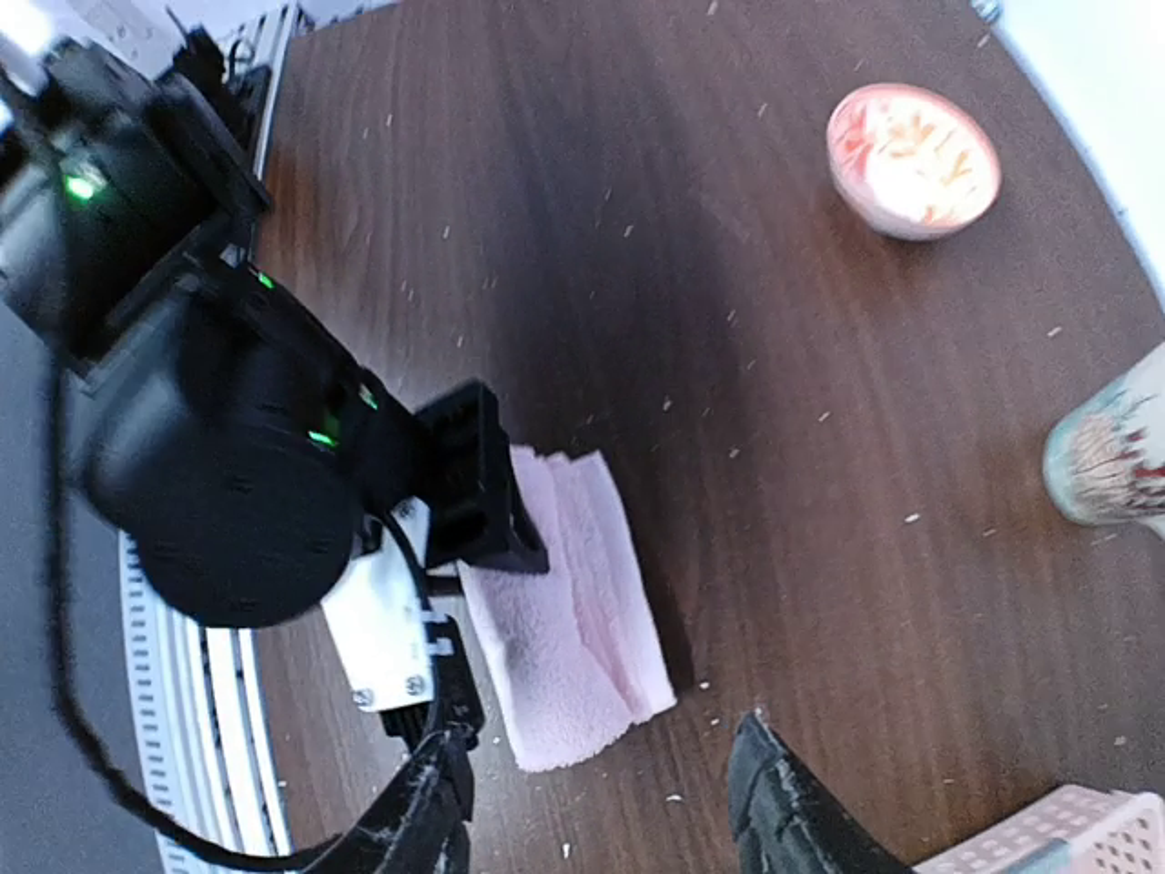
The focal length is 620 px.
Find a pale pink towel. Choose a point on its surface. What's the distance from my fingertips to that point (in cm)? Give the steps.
Where the fingertips would meet: at (601, 763), depth ≈ 9.2 cm
Pale pink towel: at (568, 638), depth ≈ 30.2 cm
Ahead = object depth - fingertip depth = 30.2 - 9.2 = 21.0 cm
Right of the fingertips ≈ -1.3 cm
Down from the fingertips ≈ 4.9 cm
Total distance = √(ahead² + right² + down²) = √(21.0² + (-1.3)² + 4.9²) = 21.6 cm
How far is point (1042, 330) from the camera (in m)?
0.340
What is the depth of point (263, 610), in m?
0.139
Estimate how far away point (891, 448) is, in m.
0.333
